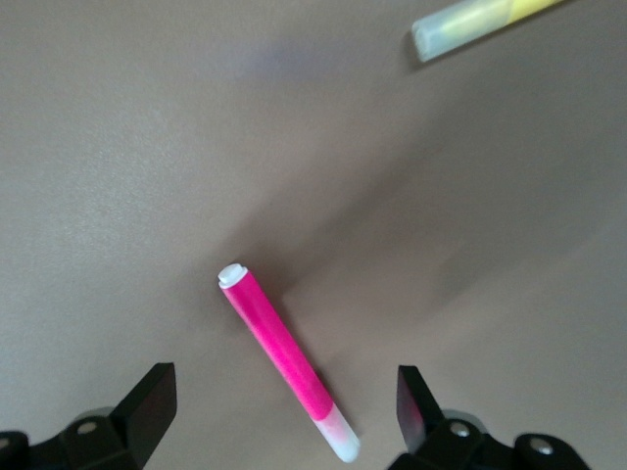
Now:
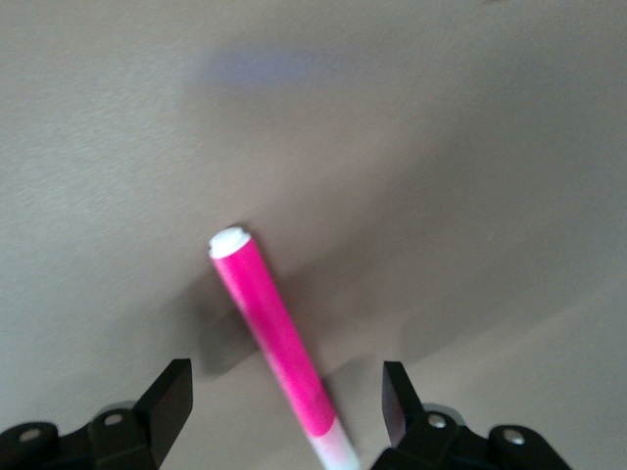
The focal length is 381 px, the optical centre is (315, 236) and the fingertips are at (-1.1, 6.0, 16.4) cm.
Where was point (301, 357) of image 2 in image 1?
[297, 355]
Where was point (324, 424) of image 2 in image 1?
[324, 409]
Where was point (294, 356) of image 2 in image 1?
[291, 355]
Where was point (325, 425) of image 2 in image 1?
[325, 410]
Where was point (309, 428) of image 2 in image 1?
[311, 414]
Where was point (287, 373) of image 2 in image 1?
[287, 369]
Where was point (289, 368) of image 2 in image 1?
[287, 363]
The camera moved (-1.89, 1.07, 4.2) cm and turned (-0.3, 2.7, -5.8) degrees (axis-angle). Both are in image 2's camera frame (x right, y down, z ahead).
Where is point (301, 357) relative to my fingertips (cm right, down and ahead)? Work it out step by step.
Match in image 1: (297, 355)
Lens distortion: small
Corrected for the turn = (297, 355) rotated by (0.3, -2.7, 5.8) degrees = (267, 350)
Shift in x = 267 - 301 = -34 px
Pixels from centre = 267 - 315 = -48 px
Depth = (focal length * move right - pixels from centre * move ahead) / shift = (381 * (-1.89) - (-48) * 4.2) / (-34) = (-720.09 - (-201.6)) / (-34) = -518.49 / (-34) = 15.2 cm
Right of the camera = (x - centre x) * depth / focal length = (301 - 315) * 15.2 / 381 = -0.6 cm
Down from the camera = (y - centre y) * depth / focal length = (357 - 236) * 15.2 / 381 = 4.8 cm
From the fingertips = (right, down, depth) - fingertips = (-0.6, 4.8, 15.2) - (-1.1, 6.0, 16.4) = (0.5, -1.2, -1.2) cm
Would closing now pinch that exact spot? maybe
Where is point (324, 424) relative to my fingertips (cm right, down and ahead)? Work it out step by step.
Match in image 1: (324, 409)
Lens distortion: small
Corrected for the turn = (324, 409) rotated by (0.3, -2.7, 5.8) degrees = (289, 406)
Shift in x = 289 - 324 = -35 px
Pixels from centre = 289 - 315 = -26 px
Depth = (focal length * move right - pixels from centre * move ahead) / shift = (381 * (-1.89) - (-26) * 4.2) / (-35) = (-720.09 - (-109.2)) / (-35) = -610.89 / (-35) = 17.5 cm
Right of the camera = (x - centre x) * depth / focal length = (324 - 315) * 17.5 / 381 = 0.4 cm
Down from the camera = (y - centre y) * depth / focal length = (424 - 236) * 17.5 / 381 = 8.6 cm
From the fingertips = (right, down, depth) - fingertips = (0.4, 8.6, 17.5) - (-1.1, 6.0, 16.4) = (1.5, 2.6, 1.1) cm
Would closing now pinch that exact spot? no
